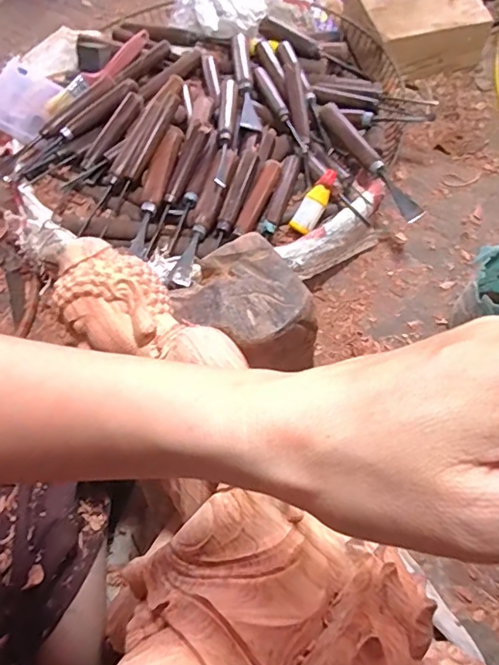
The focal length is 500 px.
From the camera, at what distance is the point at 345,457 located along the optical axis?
13.3cm

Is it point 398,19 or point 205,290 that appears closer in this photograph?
point 205,290

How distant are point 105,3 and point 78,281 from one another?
748 millimetres

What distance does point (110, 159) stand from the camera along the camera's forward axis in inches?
22.37

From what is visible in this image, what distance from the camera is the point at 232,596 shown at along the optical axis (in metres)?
0.222

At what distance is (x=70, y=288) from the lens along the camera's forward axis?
12.62 inches

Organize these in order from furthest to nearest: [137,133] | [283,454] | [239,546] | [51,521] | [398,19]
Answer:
[398,19] > [137,133] > [51,521] > [239,546] > [283,454]

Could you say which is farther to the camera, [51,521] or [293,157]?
[293,157]

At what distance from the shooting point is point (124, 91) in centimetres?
60.6

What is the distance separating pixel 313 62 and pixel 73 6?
0.477m

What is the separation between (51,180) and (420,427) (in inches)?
22.90

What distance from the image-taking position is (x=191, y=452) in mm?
152

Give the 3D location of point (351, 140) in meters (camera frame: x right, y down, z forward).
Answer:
(0.116, -0.217, 0.563)

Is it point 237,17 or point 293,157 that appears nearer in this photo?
point 293,157

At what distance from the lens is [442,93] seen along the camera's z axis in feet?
2.168

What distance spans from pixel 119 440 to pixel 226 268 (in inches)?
10.11

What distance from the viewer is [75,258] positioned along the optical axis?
1.096ft

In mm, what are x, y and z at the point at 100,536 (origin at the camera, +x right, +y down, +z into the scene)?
(-119, 163, 396)

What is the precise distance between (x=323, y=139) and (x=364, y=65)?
156 mm

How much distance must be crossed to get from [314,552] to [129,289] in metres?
0.191

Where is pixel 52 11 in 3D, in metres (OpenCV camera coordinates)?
(-0.332, -0.543, 0.838)

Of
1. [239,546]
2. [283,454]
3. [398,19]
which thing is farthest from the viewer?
[398,19]

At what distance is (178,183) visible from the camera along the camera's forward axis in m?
0.544
